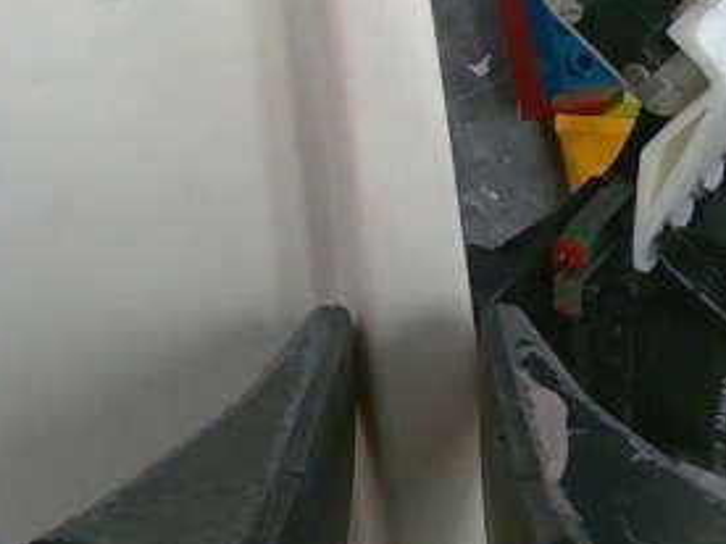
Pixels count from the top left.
**Question:** Say the depth of the surface at [482, 366]. No need to be exact.
**Answer:** 0.15 meters.

**Question:** Is the gap between the camera and the surface at [364, 198] smaller than 0.1 meters?
**Answer:** No.

**Question:** How far off is the surface at [61, 243] from whoever took this picture? No need to be exact.
**Answer:** 0.16 meters.

**Question:** Report the depth value at the surface at [361, 64]. No need to be exact.
**Answer:** 0.16 meters.

